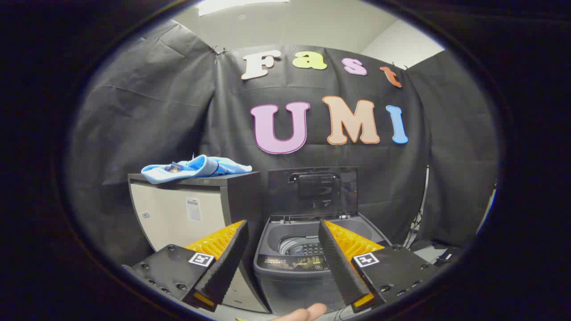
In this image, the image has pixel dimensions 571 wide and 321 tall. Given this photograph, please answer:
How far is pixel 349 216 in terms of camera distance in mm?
510

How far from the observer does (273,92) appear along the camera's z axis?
723mm

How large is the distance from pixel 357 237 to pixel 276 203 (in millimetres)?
448

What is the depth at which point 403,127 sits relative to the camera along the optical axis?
71.0cm

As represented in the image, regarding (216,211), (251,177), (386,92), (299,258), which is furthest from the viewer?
(386,92)

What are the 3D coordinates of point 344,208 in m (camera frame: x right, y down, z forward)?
(0.219, 0.191, 0.522)

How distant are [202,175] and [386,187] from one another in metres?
0.887

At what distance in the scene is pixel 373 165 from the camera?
0.718 metres

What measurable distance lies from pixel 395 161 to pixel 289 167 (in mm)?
643

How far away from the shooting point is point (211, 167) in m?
0.278

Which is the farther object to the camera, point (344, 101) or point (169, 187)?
point (344, 101)

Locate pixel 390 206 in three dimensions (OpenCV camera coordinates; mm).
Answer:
(634, 284, 716)

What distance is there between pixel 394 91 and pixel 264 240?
128.3 cm

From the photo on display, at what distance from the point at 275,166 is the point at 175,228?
0.557m

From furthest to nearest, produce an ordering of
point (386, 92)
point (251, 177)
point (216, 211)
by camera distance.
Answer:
point (386, 92), point (251, 177), point (216, 211)

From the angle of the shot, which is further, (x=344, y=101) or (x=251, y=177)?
(x=344, y=101)

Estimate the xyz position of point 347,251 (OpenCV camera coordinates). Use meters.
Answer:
(0.042, 0.069, 0.080)

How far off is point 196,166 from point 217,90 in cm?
71.8

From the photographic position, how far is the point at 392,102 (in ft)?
2.339

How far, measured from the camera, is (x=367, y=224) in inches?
17.12

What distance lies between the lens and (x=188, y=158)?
0.678 metres

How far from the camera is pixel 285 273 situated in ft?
0.791

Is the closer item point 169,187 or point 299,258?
point 169,187
